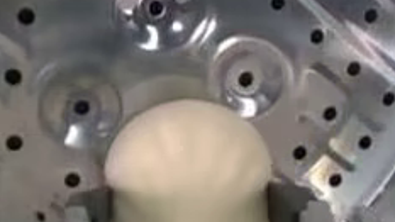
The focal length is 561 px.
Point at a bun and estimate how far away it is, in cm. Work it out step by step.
Location: (182, 156)
Endpoints: (105, 176), (271, 172)
Apparent size = √((271 - 105)² + (176 - 172)²) = 166 px
True size ≈ 6.9 cm
Distance = focal length × true size / apparent size = 561 × 6.9 / 166 = 23.3 cm
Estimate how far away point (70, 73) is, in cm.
22.8
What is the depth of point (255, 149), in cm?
23.4
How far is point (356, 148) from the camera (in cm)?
26.2
